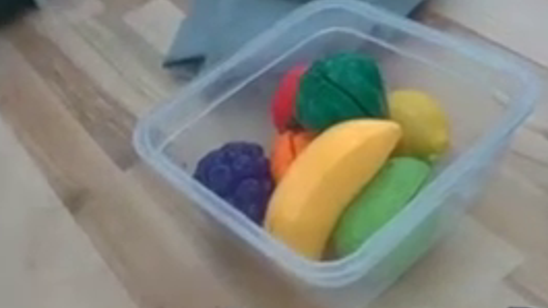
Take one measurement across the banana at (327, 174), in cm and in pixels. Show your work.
Actual size ≈ 3.4 cm
Edge pixels: (299, 156), (356, 193)
Apparent size = √((356 - 299)² + (193 - 156)²) = 68 px
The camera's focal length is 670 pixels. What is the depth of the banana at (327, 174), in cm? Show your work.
Distance = focal length × actual size / apparent size = 670 × 3.4 / 68 = 33.5 cm
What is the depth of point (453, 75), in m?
0.38
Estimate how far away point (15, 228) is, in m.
0.44
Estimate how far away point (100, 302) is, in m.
0.39
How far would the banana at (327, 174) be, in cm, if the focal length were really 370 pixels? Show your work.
Distance = focal length × actual size / apparent size = 370 × 3.4 / 68 = 18.5 cm
